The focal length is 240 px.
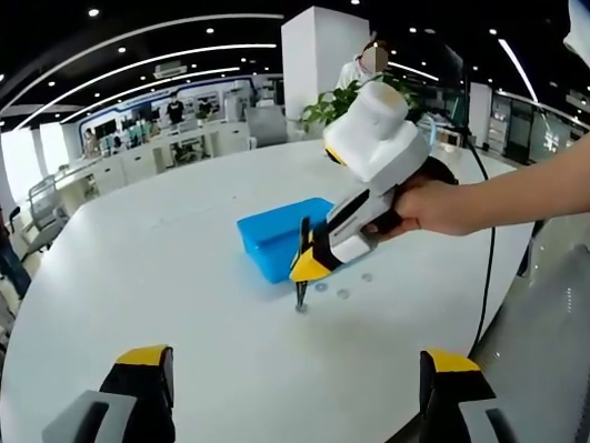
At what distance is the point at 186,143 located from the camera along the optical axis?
13.340ft

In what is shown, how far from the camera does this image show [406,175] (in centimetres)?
16.8

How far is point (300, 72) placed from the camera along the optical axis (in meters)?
2.672

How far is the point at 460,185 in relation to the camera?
0.176m

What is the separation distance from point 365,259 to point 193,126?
423.9cm

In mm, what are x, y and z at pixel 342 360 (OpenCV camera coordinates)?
(51, 148, 216)

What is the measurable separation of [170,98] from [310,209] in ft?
17.468

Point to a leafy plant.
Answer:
(347, 104)

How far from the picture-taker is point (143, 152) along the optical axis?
1996 millimetres

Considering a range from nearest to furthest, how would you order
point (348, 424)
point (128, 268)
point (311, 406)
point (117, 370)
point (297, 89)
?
point (117, 370) < point (348, 424) < point (311, 406) < point (128, 268) < point (297, 89)

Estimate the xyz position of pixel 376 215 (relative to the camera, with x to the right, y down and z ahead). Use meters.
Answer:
(0.066, -0.005, 0.183)

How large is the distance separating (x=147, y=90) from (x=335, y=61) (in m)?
4.029

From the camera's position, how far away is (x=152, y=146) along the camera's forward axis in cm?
209.4

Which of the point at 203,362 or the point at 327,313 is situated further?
the point at 327,313

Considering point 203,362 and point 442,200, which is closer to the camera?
point 442,200

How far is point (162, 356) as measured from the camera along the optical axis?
7.7 cm

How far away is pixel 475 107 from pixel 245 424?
6.909 meters

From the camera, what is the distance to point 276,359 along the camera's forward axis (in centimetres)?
22.3
